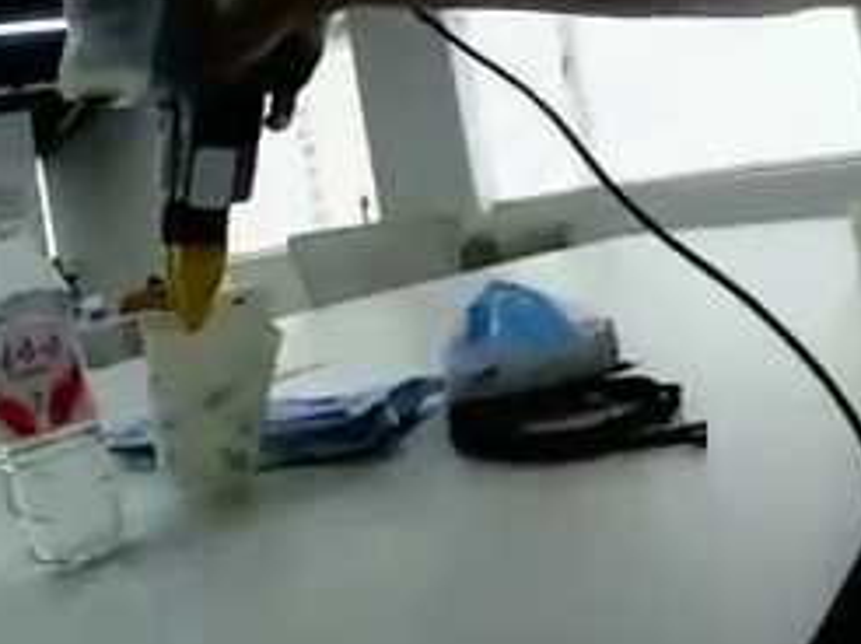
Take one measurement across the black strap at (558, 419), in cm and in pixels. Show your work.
True size ≈ 12.2 cm
Opposite edges: (449, 432), (682, 405)
Size in the image = √((682 - 449)² + (432 - 405)²) = 235 px
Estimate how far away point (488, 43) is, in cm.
309.1
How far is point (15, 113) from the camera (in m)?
5.33
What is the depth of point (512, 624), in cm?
21.3
